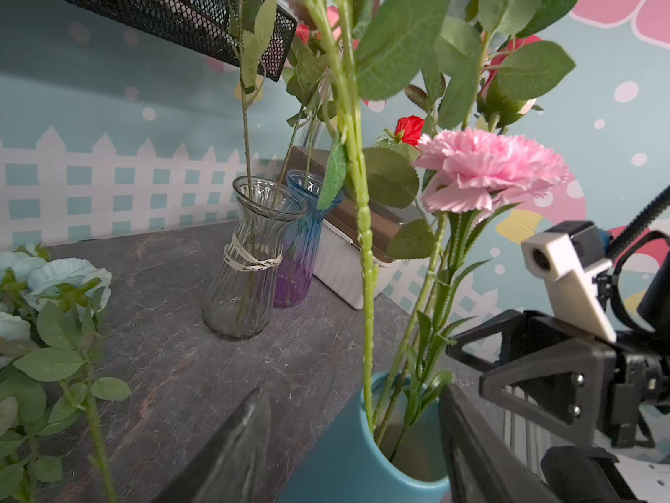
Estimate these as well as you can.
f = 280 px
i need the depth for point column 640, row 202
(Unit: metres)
0.453

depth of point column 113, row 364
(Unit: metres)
0.352

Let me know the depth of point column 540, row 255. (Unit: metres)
0.223

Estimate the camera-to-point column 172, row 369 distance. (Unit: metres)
0.374

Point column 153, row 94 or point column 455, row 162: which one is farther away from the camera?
point column 153, row 94

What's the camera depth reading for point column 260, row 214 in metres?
0.344

